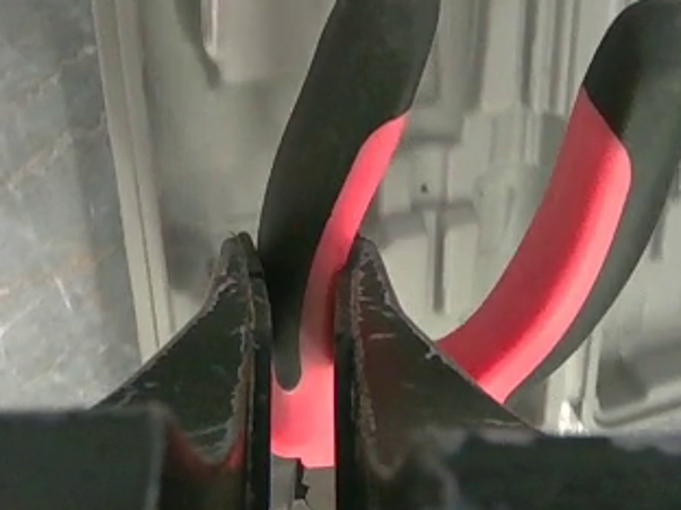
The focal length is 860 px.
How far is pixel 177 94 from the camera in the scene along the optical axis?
20.3cm

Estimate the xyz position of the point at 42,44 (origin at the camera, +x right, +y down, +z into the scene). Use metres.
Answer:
(-0.067, -0.047, 0.187)

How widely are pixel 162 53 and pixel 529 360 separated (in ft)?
0.363

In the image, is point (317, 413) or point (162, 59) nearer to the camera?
point (317, 413)

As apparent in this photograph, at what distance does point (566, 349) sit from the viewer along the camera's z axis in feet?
0.467

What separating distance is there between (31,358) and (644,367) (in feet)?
0.662

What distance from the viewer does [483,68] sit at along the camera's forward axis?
8.27 inches

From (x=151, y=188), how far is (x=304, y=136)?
78 mm

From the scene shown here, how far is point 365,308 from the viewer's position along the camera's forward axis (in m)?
0.112

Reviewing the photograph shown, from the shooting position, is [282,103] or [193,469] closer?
[193,469]

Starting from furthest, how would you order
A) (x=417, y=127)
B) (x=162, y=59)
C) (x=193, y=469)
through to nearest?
(x=417, y=127) → (x=162, y=59) → (x=193, y=469)

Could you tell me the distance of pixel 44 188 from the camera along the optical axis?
203mm

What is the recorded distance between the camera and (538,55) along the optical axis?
0.213 meters

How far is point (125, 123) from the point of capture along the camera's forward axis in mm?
177

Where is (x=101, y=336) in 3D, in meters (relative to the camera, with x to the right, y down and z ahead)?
(-0.063, 0.021, 0.228)

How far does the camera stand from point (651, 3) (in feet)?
0.355

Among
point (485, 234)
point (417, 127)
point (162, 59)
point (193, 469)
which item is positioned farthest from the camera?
point (485, 234)

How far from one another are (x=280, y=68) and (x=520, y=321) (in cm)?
8.4

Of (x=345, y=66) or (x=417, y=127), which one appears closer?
(x=345, y=66)

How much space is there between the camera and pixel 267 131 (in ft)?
0.710

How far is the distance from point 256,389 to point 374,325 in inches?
0.68

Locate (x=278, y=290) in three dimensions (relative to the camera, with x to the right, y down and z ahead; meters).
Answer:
(-0.010, 0.005, 0.133)

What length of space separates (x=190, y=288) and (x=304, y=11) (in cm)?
7.9
